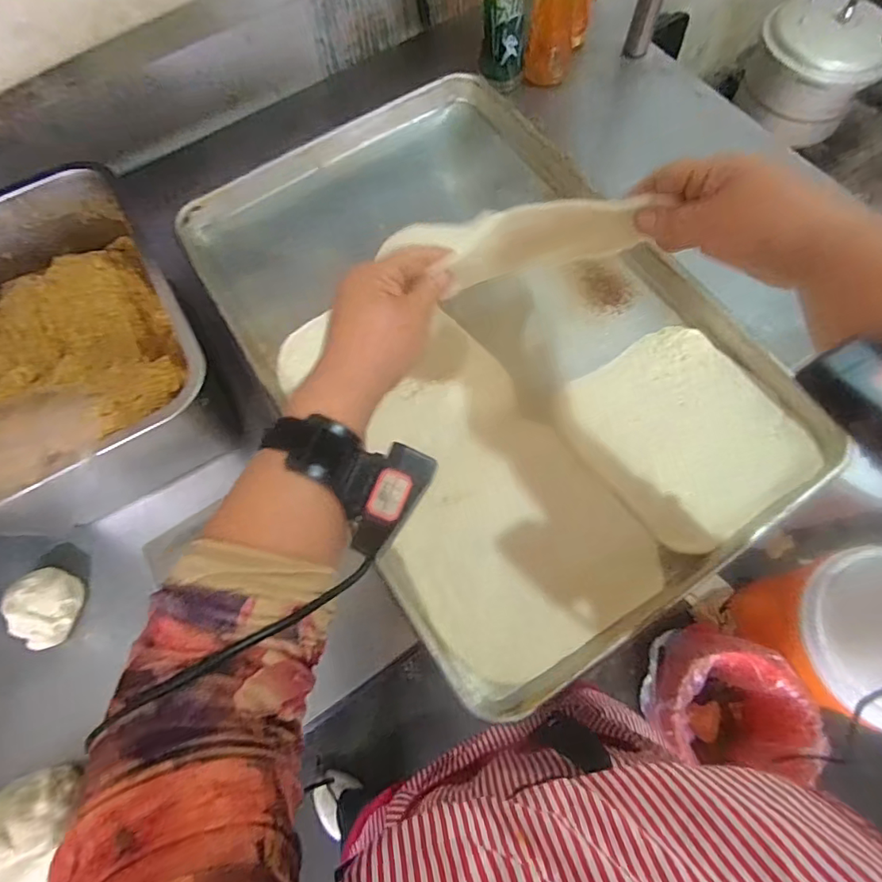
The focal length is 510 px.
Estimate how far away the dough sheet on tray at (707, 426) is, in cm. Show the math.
Edge pixels: (614, 357), (757, 517)
Physical size ≈ 19.8 cm
Apparent size = √((757 − 614)² + (517 − 357)²) = 215 px
Depth = focal length × physical size ÷ apparent size = 510 × 19.8 ÷ 215 = 47.0 cm
